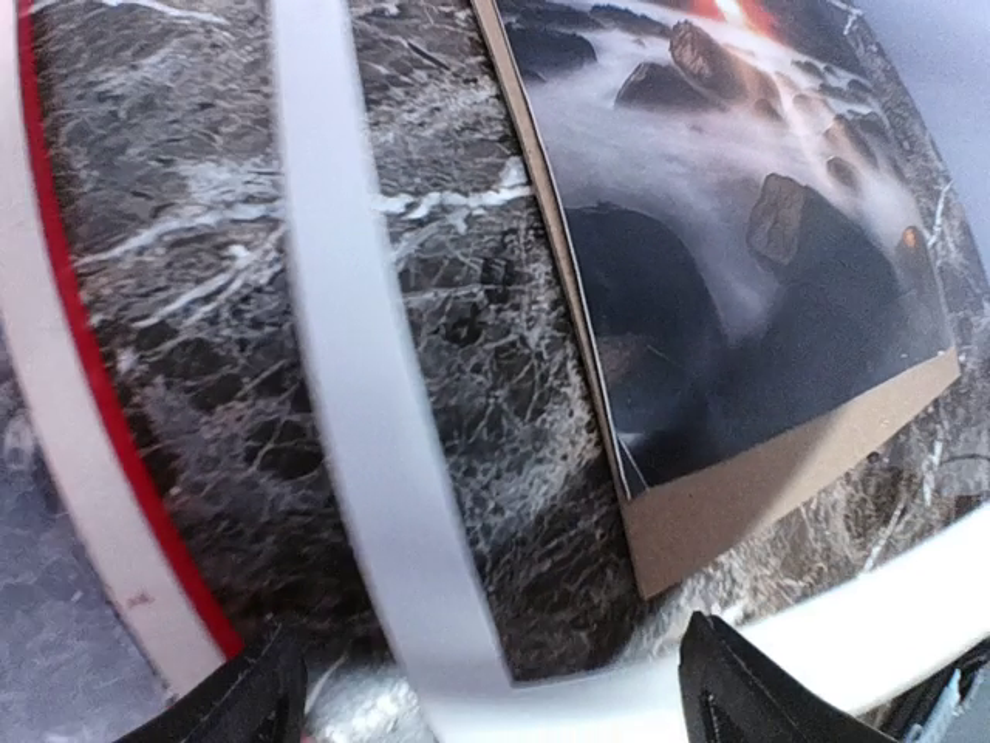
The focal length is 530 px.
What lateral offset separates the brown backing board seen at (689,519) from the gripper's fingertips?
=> right 6.3 cm
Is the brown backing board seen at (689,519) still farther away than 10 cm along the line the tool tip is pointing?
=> no
